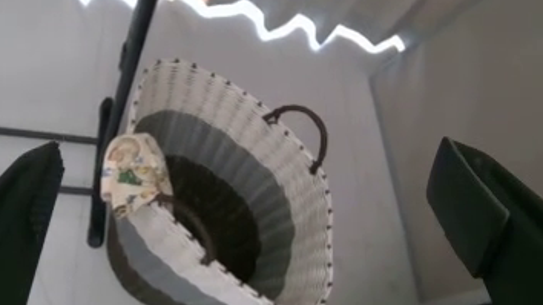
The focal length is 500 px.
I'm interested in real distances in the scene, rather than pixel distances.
[INFO] the spot at (x=232, y=158) ↔ the spot at (x=6, y=55) distance: 2.2 feet
[INFO] the spot at (x=6, y=55) depth (from camera): 4.1 feet
[INFO] the spot at (x=232, y=158) depth (from camera): 3.7 feet
[INFO] the spot at (x=250, y=71) depth from viewpoint: 5.1 feet
[INFO] the spot at (x=298, y=42) camera depth: 5.5 feet
[INFO] the spot at (x=480, y=11) camera distance: 4.8 feet
